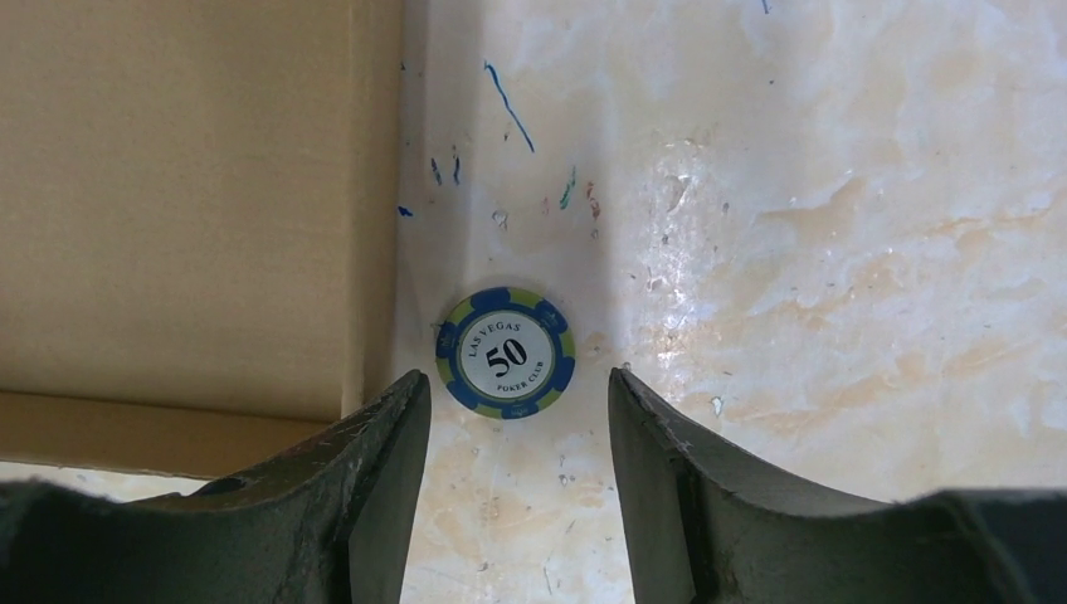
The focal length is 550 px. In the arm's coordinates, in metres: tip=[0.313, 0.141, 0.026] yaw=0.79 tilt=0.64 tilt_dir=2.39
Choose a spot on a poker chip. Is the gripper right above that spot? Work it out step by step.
Poker chip: pixel (505, 340)
Where the gripper would land: (520, 368)
Error right in the image: about -0.005 m
Error up in the image: about 0.008 m
Image right, in the arm's axes = (cos(yaw), sin(yaw)) = (cos(0.79), sin(0.79)) = (0.704, 0.710)
Image up, in the arm's axes = (-sin(yaw), cos(yaw)) = (-0.710, 0.704)
Move = error right * image right + error up * image up = -0.005 * (0.704, 0.710) + 0.008 * (-0.710, 0.704) = (-0.009, 0.002) m
New position = tip + move = (0.313, 0.141) + (-0.009, 0.002) = (0.304, 0.143) m
Distance to move = sqrt((-0.009)^2 + 0.002^2) = 0.009 m
Lined up (within 0.02 m)? 0.009 < 0.02, so yes
